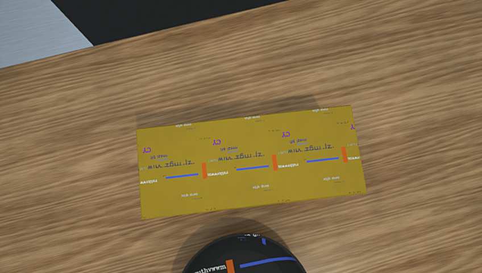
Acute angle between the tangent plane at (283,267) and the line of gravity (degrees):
55°
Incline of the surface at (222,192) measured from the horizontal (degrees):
0°
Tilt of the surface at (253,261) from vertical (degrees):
90°
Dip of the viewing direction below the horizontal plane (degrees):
79°
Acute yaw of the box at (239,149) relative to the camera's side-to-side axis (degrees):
7°
